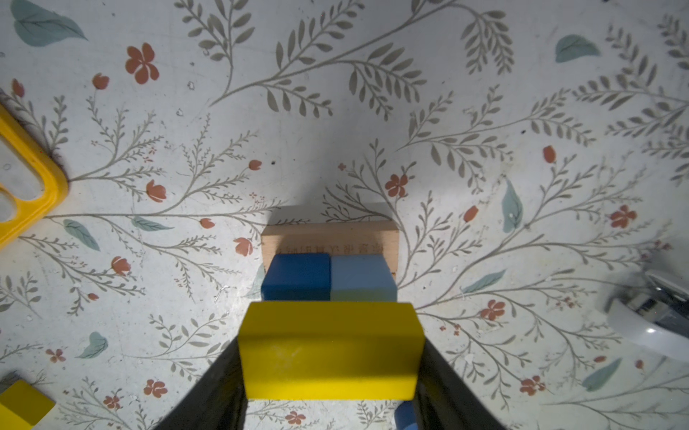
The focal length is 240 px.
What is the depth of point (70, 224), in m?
0.14
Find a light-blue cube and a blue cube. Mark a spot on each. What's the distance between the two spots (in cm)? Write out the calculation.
Light-blue cube: at (363, 276), depth ≈ 11.2 cm
Blue cube: at (296, 276), depth ≈ 11.1 cm
Difference in the image plane ≈ 3.1 cm
Depth difference = 11.2 - 11.1 = 0.1 cm
Straight-line distance = √(difference in the image plane² + depth difference²) = √(3.1² + 0.1²) = 3.1 cm
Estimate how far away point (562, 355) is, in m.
0.17
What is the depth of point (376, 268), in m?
0.12
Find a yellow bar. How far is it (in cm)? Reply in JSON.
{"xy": [331, 350], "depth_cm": 7.8}
